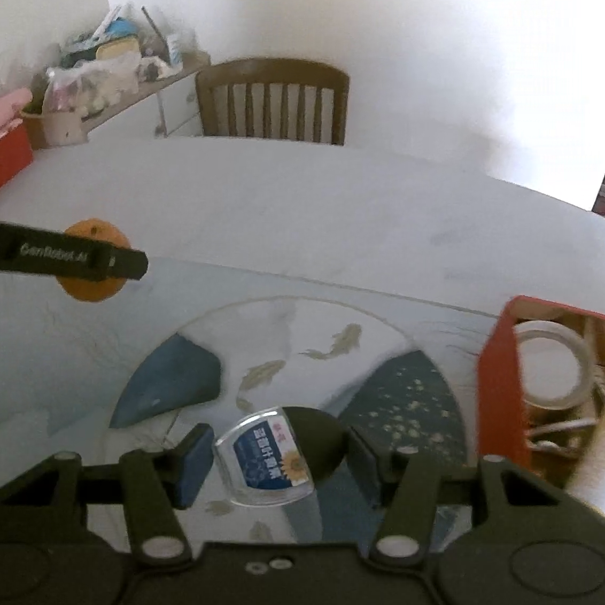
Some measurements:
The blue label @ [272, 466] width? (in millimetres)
roughly 16 millimetres
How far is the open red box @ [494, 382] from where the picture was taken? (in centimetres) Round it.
roughly 23 centimetres
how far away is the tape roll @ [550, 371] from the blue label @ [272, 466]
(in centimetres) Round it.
roughly 21 centimetres
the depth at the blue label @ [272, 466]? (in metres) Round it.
roughly 0.13 metres
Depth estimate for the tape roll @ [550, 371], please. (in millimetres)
roughly 223 millimetres
